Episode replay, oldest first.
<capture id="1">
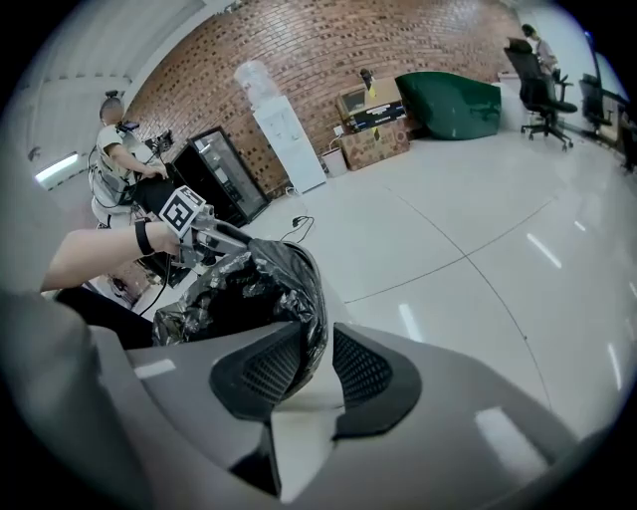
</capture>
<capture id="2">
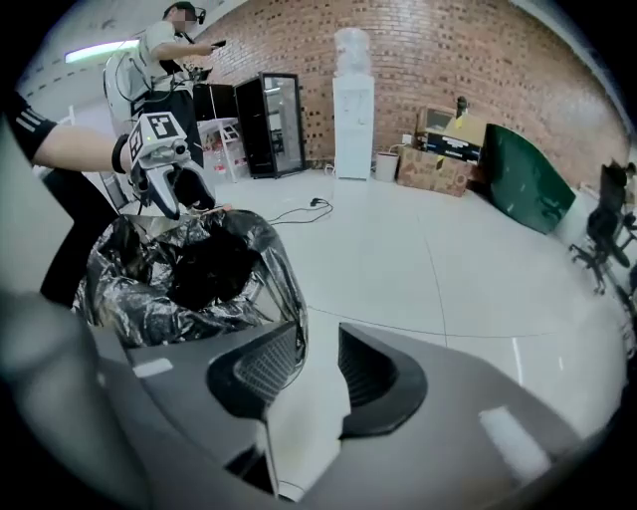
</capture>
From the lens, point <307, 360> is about 1.0 feet away.
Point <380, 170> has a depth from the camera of 4.0 feet.
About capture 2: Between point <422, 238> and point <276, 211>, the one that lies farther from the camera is point <276, 211>.
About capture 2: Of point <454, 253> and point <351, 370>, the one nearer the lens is point <351, 370>.
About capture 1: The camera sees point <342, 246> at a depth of 2.1 feet.
